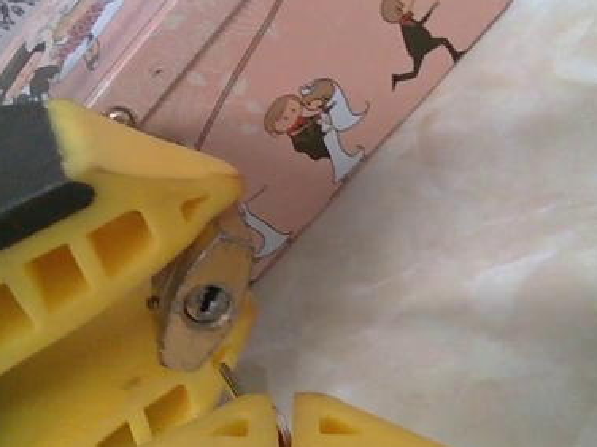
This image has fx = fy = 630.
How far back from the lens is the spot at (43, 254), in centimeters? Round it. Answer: About 10 cm.
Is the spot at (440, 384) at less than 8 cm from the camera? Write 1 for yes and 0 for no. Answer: 0
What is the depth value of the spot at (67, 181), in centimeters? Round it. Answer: About 9 cm.
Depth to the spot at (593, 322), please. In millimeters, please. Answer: About 136 mm.
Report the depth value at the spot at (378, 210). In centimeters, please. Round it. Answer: About 20 cm.
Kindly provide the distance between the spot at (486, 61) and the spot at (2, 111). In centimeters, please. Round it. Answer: About 14 cm.
